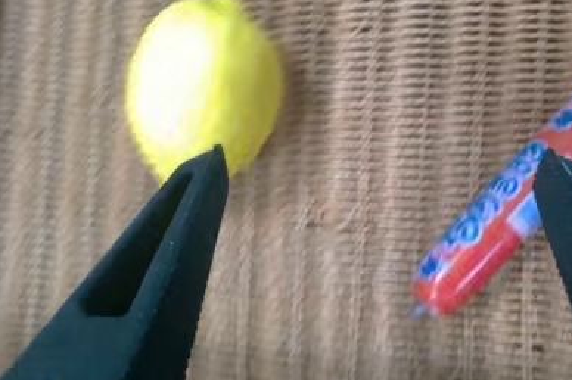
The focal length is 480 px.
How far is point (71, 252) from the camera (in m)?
0.25
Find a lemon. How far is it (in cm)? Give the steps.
Pixel: (204, 83)
Endpoints: (124, 97), (282, 77)
Size in pixels = sqrt((282 - 124)^2 + (97 - 77)^2) = 159 px
Real size ≈ 6.9 cm
Distance = focal length * real size / size in pixels = 480 * 6.9 / 159 = 20.8 cm
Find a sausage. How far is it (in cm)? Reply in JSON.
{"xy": [497, 217], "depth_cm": 20.6}
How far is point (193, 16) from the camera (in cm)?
19.9
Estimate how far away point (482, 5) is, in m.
0.25
